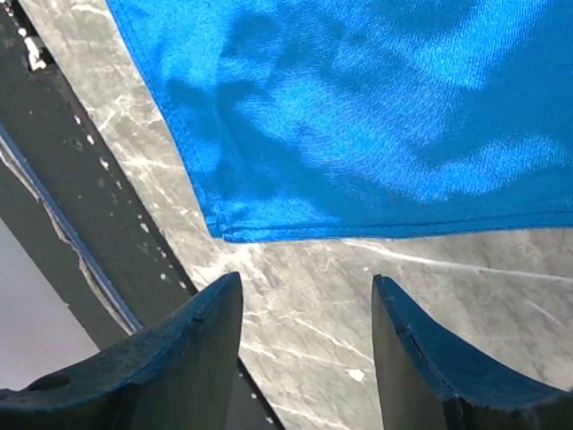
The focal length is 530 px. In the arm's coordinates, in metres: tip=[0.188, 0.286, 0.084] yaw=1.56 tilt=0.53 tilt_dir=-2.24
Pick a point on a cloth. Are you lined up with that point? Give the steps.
Cloth: pixel (420, 65)
Going straight down, the gripper lands at: (386, 184)
Error right in the image ≈ 0.009 m
Error up in the image ≈ 0.047 m
Image right, in the arm's axes = (cos(yaw), sin(yaw)) = (cos(1.56), sin(1.56)) = (0.011, 1.000)
Image up, in the arm's axes = (-sin(yaw), cos(yaw)) = (-1.000, 0.011)
Move = error right × image right + error up × image up = 0.009 × (0.011, 1.000) + 0.047 × (-1.000, 0.011) = (-0.047, 0.010) m
Target = tip + move = (0.188, 0.286) + (-0.047, 0.010) = (0.141, 0.296) m
Distance to move = √((-0.047)² + 0.010²) = 0.048 m
Lined up (within 0.02 m)? 0.048 ≥ 0.02, so no
